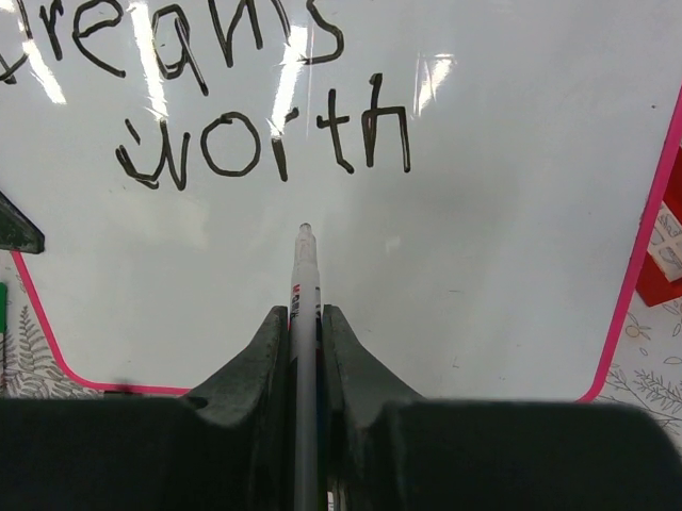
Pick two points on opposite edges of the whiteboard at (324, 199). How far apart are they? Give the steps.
Physical size ~ 33.2 cm
Edge pixels: (11, 199), (646, 199)
Size in the image = 646 - 11 = 635 px
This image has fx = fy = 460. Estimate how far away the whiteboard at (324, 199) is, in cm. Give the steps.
Distance from the camera = focal length * physical size / size in the image = 460 * 33.2 / 635 = 24.1 cm
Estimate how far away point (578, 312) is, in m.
0.246
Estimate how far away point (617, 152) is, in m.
0.208
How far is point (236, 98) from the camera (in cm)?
22.0
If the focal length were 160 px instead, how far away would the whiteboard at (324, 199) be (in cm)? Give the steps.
Distance from the camera = focal length * physical size / size in the image = 160 * 33.2 / 635 = 8.4 cm
